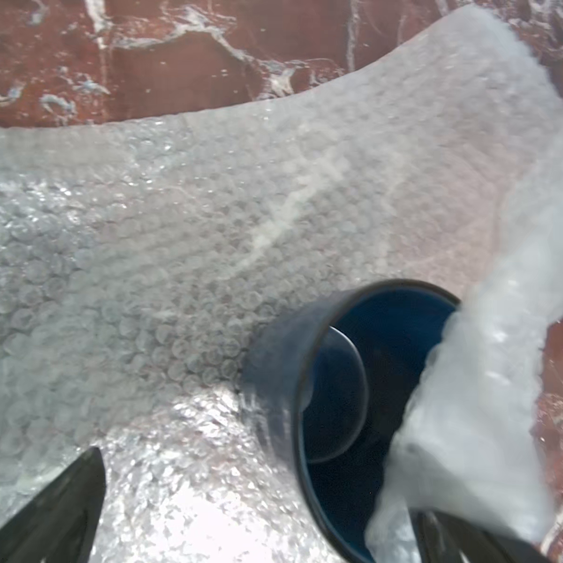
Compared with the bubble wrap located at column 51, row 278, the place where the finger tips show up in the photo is lower.
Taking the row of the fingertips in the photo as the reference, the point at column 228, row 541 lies below it.
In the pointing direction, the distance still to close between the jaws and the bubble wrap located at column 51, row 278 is 78 mm.
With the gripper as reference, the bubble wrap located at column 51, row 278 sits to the left.
